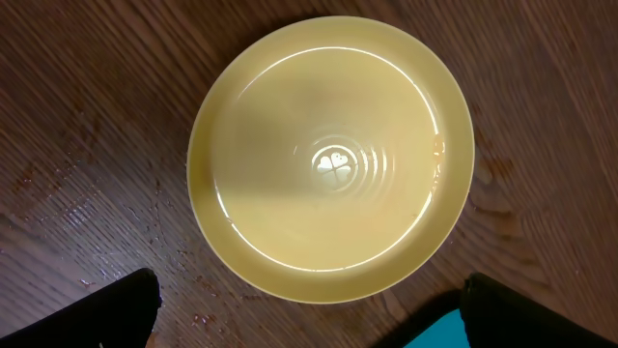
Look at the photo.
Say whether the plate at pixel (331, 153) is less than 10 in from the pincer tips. yes
